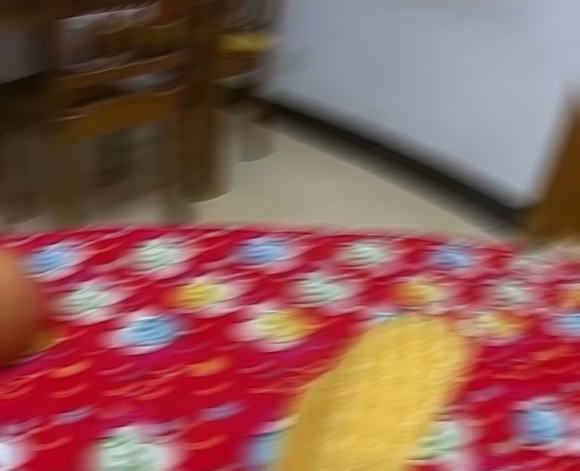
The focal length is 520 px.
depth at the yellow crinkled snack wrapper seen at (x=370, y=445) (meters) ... 0.09
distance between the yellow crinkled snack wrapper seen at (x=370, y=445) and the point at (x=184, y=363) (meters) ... 0.18
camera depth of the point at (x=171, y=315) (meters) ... 0.29
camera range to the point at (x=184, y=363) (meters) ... 0.26
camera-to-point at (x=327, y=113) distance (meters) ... 2.07
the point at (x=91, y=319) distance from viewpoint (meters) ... 0.28
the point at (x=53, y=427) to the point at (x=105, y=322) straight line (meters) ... 0.08
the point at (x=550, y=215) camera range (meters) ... 1.54
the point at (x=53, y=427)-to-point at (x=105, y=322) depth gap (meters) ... 0.07
